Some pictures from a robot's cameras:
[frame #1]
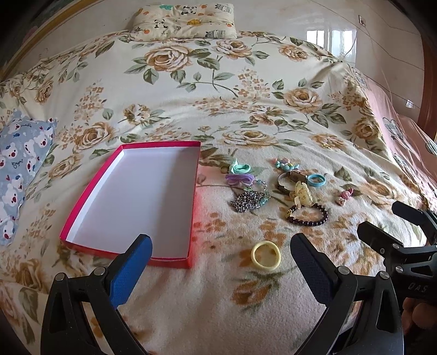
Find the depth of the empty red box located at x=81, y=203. 22.2 centimeters
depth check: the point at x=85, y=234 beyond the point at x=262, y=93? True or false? False
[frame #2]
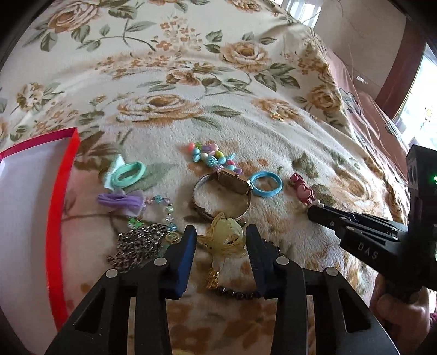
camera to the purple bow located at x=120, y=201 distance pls 12.5 centimeters
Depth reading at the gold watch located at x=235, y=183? 17.9 centimeters
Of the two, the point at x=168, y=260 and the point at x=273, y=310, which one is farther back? The point at x=273, y=310
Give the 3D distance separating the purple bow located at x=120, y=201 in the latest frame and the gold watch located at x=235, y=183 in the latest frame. 11.6 centimeters
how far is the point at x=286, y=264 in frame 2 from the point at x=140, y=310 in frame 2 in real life 6.9 centimeters
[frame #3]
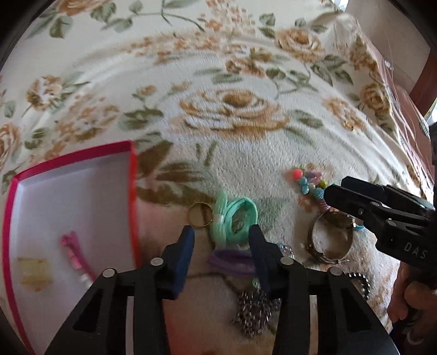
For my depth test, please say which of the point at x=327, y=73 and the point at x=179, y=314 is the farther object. The point at x=327, y=73
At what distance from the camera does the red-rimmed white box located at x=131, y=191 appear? 12.0 centimeters
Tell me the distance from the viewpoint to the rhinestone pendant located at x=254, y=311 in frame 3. 10.6 centimeters
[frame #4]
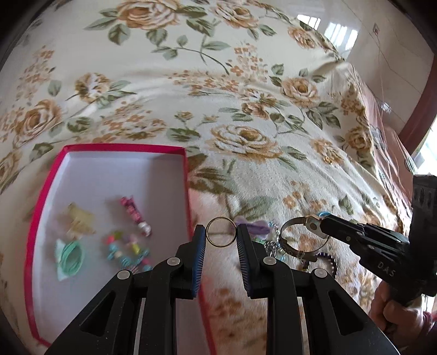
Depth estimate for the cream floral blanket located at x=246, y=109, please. 40.6 centimeters
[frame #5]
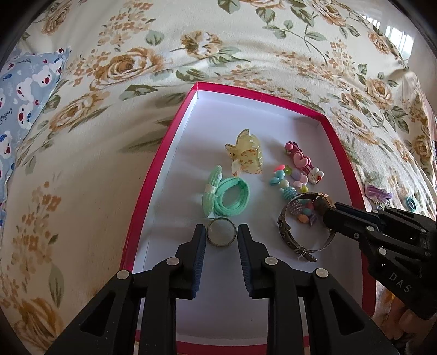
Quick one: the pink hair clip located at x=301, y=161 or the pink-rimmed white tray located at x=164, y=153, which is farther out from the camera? The pink hair clip
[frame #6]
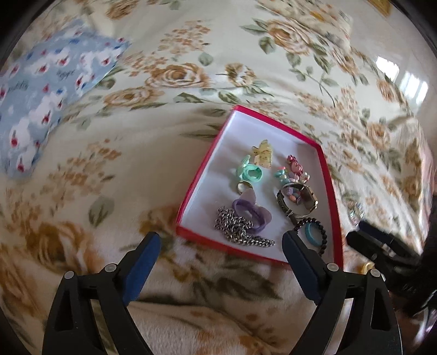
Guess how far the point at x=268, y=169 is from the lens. 26.6 centimeters
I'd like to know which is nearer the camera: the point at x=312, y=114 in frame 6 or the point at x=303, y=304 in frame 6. The point at x=303, y=304 in frame 6
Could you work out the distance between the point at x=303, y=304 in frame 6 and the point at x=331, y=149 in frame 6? 38.7 centimeters
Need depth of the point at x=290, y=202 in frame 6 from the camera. 23.3 centimeters
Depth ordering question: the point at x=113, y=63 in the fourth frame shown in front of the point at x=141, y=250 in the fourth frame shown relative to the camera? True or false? False
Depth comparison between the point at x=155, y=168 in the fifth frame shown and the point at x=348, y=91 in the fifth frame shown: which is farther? The point at x=348, y=91 in the fifth frame shown
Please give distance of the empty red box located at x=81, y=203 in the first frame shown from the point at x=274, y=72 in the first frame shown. 77.2 centimeters
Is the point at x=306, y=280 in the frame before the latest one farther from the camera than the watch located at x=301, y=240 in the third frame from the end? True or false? False
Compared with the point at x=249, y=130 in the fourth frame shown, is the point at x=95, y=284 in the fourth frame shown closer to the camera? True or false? True
